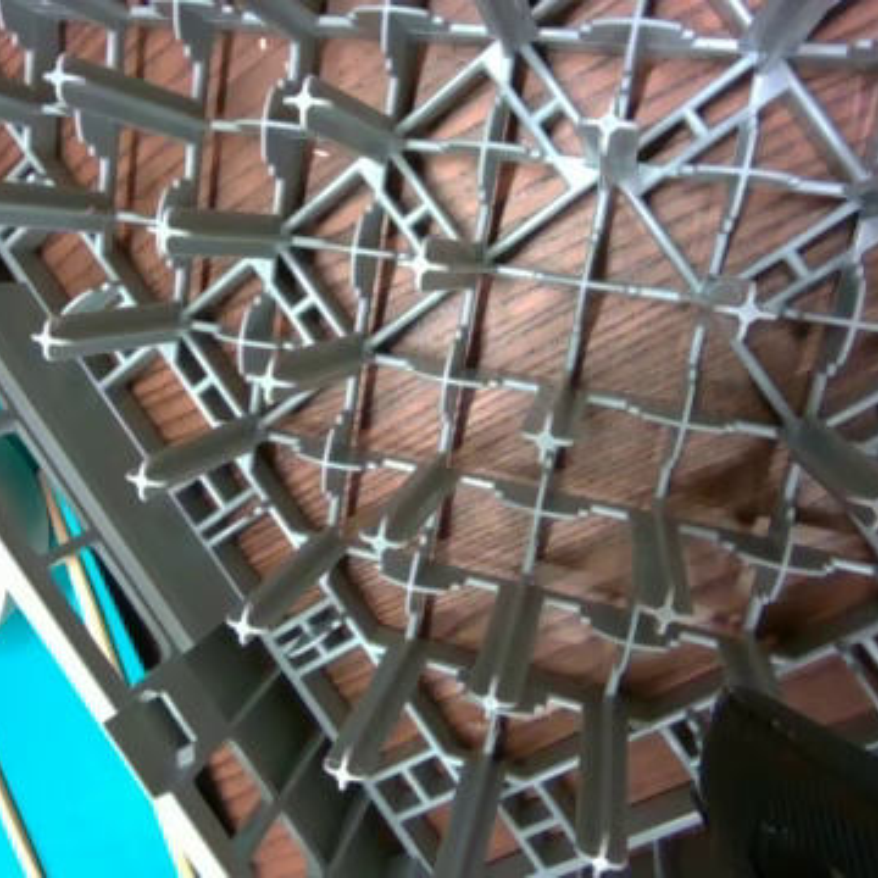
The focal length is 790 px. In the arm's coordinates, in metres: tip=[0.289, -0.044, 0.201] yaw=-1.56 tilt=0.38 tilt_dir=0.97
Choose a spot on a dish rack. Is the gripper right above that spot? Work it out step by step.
Dish rack: pixel (537, 367)
Where the gripper would land: (509, 417)
Gap right in the picture: about 0.009 m
Gap up in the picture: about 0.019 m
Picture right, in the arm's axes = (cos(yaw), sin(yaw)) = (cos(-1.56), sin(-1.56)) = (0.011, -1.000)
Picture up, in the arm's axes = (-sin(yaw), cos(yaw)) = (1.000, 0.011)
Move = gap right * picture right + gap up * picture up = 0.009 * (0.011, -1.000) + 0.019 * (1.000, 0.011) = (0.019, -0.009) m
Goal = tip + move = (0.289, -0.044) + (0.019, -0.009) = (0.308, -0.053) m
Length of the move = sqrt(0.019^2 + (-0.009)^2) = 0.021 m
Lined up (within 0.02 m)? 0.021 >= 0.02, so no
